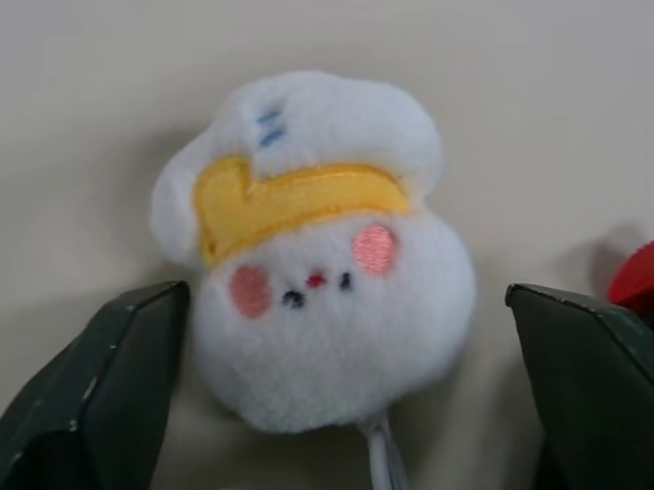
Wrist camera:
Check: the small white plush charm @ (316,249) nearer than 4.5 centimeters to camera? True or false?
False

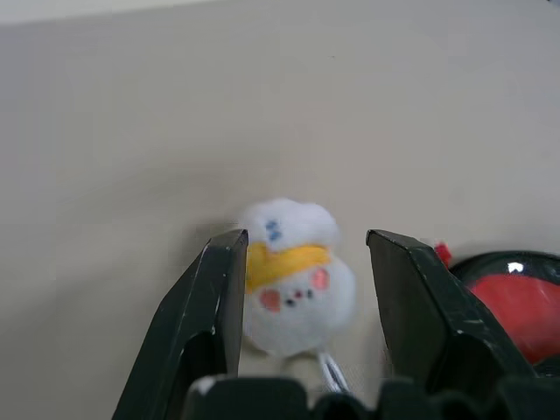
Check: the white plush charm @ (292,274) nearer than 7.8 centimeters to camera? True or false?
False

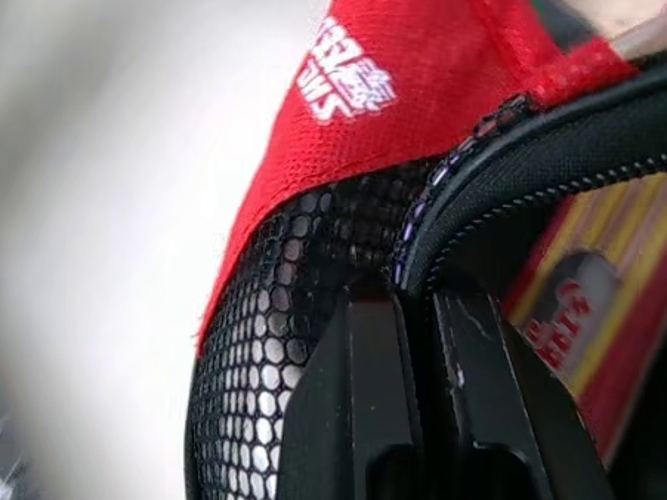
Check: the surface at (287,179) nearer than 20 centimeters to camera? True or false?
True

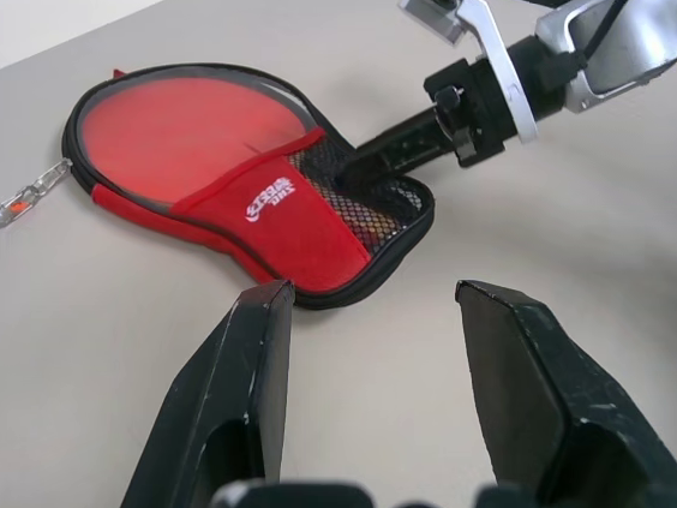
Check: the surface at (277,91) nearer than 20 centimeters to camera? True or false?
False

